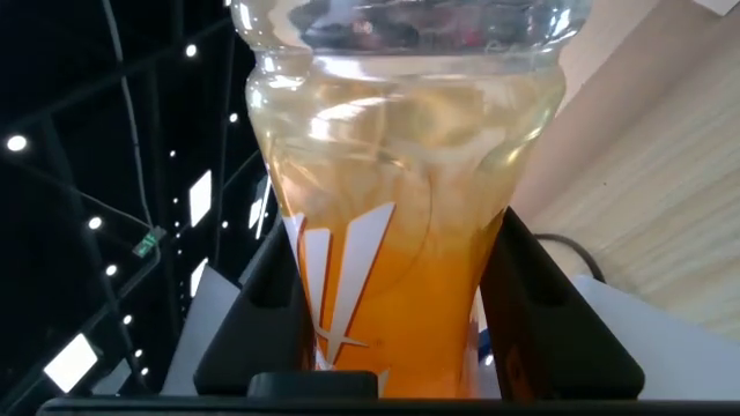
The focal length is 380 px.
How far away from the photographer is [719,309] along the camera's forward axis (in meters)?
0.167

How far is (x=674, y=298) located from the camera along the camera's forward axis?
0.626ft

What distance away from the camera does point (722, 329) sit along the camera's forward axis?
0.529ft

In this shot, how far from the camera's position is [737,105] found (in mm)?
206

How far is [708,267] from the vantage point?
0.183m

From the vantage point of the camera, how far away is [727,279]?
0.171 m

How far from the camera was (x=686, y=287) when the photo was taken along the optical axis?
18.8 cm

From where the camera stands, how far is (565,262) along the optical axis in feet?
0.957

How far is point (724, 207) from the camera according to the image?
19.1 cm
